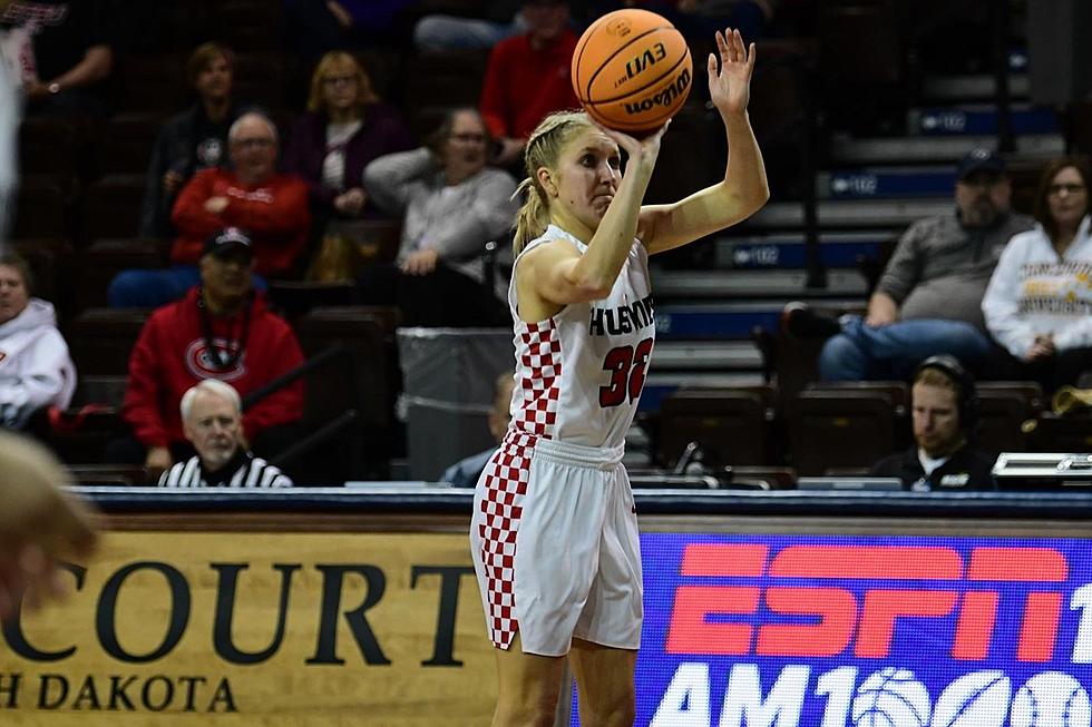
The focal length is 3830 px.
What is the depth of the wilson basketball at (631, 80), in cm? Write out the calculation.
Endpoints: (631, 8), (631, 136)
Physical span: about 30.9 cm
Span in the image = 136 - 8 = 128 px
Depth = focal length * physical span / span in the image = 3830 * 30.9 / 128 = 924.6 cm
